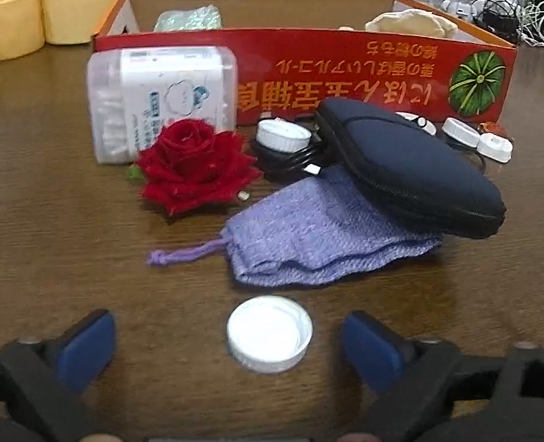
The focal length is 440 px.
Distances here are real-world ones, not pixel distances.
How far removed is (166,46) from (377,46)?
142mm

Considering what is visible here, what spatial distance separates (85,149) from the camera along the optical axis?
0.270 metres

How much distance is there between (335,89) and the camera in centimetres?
29.7

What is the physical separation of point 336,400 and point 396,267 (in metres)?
0.076

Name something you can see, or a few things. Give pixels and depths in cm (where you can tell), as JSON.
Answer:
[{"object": "navy zip case", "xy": [405, 168], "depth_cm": 17.1}, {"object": "purple drawstring pouch", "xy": [318, 234], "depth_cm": 18.6}, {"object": "white cap", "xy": [269, 342], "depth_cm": 15.0}, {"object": "clear cotton-swab box", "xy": [163, 97]}, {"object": "red cardboard box", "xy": [352, 78], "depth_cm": 29.4}]

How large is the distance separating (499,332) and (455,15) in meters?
0.771

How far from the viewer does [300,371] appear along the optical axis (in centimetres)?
15.1

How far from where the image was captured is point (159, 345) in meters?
0.156

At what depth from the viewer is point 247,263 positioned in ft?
0.566

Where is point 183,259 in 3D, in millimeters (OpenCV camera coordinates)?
(-39, 17, 191)

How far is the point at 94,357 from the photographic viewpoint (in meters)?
0.121

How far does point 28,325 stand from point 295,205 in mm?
129

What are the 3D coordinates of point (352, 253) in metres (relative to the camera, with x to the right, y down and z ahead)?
(0.033, 0.013, 0.177)

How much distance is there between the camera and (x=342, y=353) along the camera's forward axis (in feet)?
0.520

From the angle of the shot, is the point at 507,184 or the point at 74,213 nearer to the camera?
the point at 74,213

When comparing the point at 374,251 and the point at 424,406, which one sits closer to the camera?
the point at 424,406

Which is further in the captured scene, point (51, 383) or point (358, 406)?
point (358, 406)

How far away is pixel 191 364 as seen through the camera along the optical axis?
150mm
